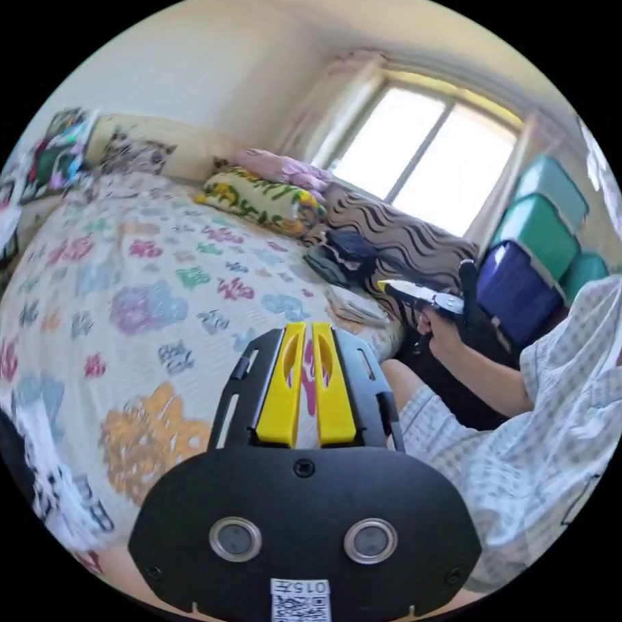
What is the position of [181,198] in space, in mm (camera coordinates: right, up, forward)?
(-969, 863, 1101)

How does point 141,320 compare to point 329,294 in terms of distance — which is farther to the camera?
point 329,294

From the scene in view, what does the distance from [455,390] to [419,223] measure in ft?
3.364

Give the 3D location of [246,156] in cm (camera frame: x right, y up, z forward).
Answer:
(-57.8, 140.2, 134.5)

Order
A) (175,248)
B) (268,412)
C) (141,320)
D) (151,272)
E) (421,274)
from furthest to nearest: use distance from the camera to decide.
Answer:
(421,274) > (175,248) > (151,272) > (141,320) > (268,412)

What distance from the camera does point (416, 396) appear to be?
0.394 meters

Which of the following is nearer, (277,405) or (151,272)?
(277,405)

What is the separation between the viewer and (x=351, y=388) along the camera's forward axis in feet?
0.248

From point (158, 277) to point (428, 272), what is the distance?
1.330 metres

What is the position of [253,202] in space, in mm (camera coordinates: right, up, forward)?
(-428, 809, 1262)

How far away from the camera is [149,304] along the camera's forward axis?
0.376m

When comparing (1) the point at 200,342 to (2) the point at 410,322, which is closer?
(1) the point at 200,342

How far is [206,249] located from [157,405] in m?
0.633

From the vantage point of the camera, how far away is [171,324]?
1.223 feet

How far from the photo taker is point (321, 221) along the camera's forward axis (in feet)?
5.208

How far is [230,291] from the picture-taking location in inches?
22.20

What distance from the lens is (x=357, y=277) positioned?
1.079 m

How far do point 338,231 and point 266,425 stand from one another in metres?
1.131

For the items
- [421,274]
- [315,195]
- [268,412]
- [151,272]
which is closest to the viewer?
[268,412]

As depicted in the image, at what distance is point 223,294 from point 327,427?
0.560 m

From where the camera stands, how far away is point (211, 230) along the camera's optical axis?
857mm

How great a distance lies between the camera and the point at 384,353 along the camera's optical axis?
0.779 m

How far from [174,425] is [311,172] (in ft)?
5.792
